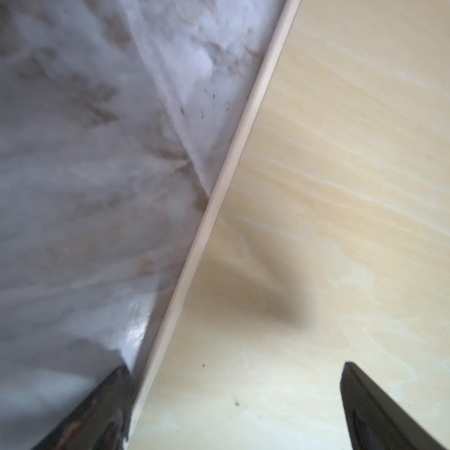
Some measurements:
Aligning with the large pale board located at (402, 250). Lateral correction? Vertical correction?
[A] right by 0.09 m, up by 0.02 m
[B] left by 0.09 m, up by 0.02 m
[A] right by 0.09 m, up by 0.02 m
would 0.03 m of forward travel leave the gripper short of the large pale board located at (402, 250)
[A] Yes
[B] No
[A] Yes
